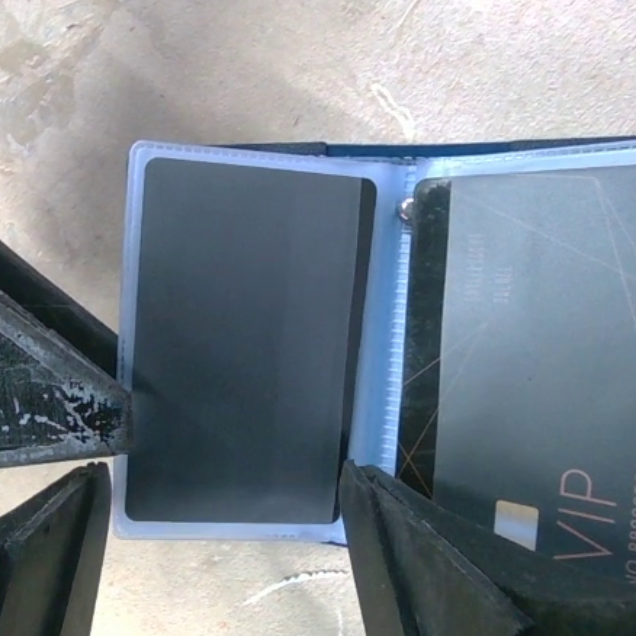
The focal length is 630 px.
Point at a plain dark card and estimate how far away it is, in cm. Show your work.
Location: (256, 238)
Edge pixels: (231, 521), (261, 168)
Span in pixels = √((261 − 231)² + (521 − 168)²) = 354 px
Actual span ≈ 8.1 cm
Distance from the camera = focal length × actual span / span in pixels = 630 × 8.1 / 354 = 14.4 cm
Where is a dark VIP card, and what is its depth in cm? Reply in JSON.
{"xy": [542, 391], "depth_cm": 12.7}
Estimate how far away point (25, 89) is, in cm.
22.8
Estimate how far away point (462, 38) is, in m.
0.15
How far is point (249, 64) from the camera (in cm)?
18.0
